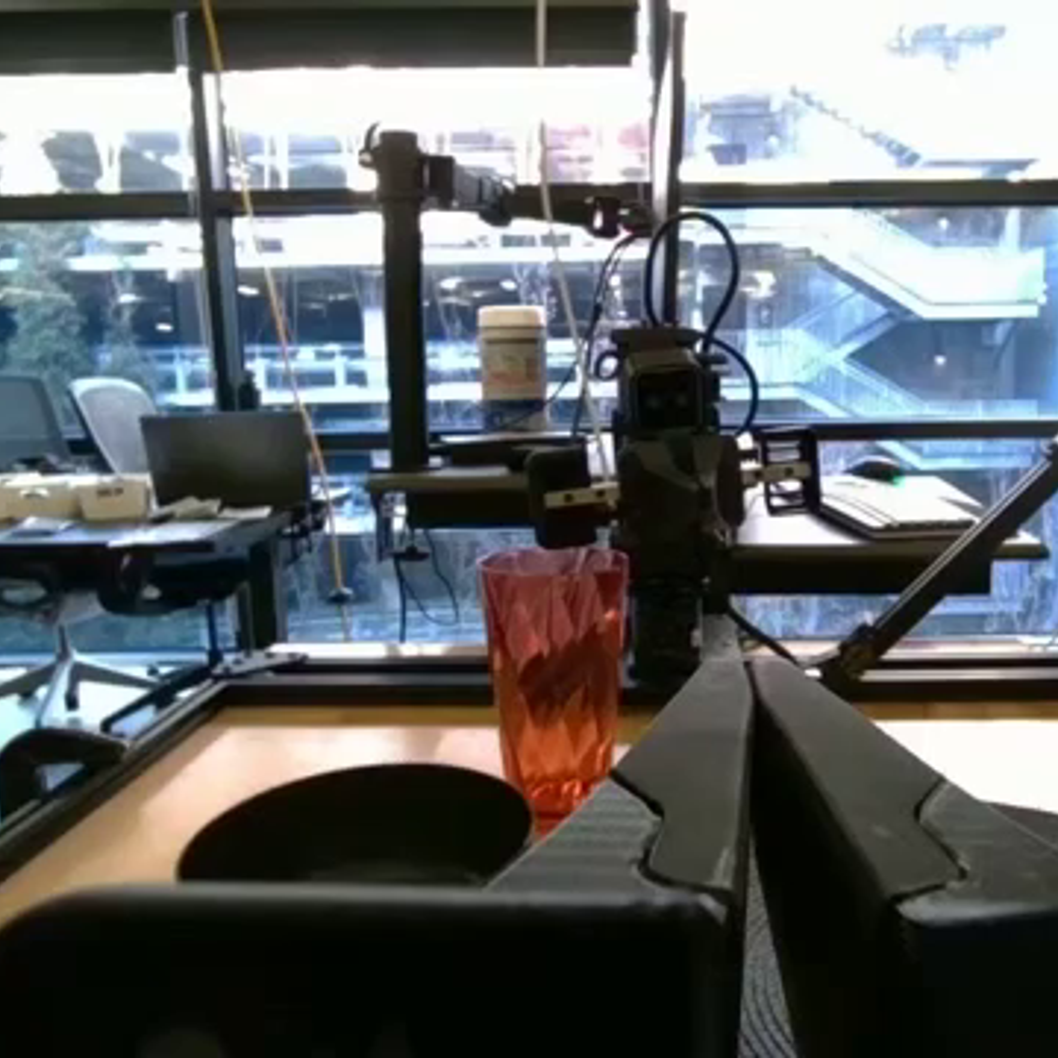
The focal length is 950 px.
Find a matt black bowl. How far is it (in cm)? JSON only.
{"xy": [389, 824], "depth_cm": 50.7}
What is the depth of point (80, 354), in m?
3.21
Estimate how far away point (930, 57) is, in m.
3.11
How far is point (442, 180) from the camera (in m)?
1.13
